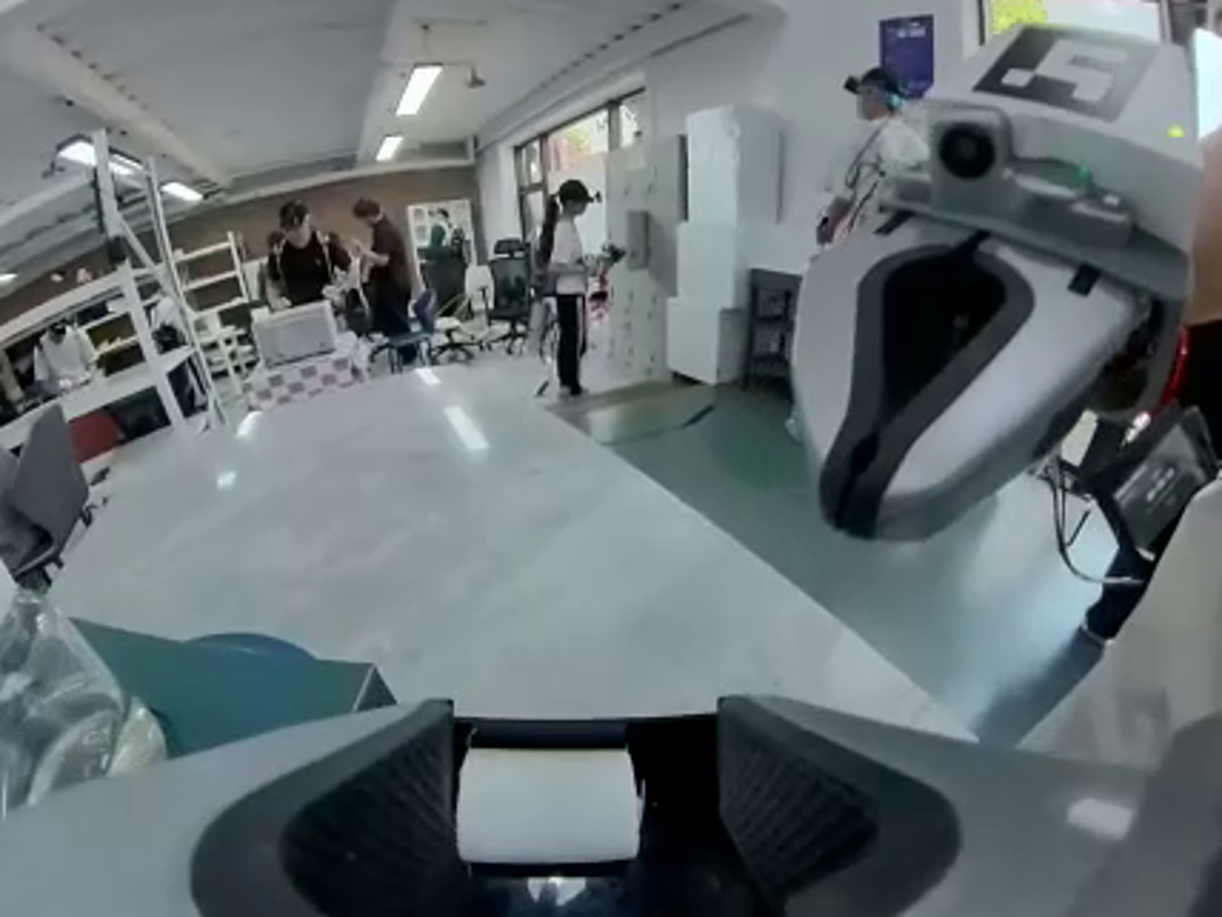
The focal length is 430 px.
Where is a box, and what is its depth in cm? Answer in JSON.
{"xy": [700, 332], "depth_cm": 271.8}
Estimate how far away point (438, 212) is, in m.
5.147
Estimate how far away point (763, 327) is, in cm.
254.2
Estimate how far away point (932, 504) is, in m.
0.079
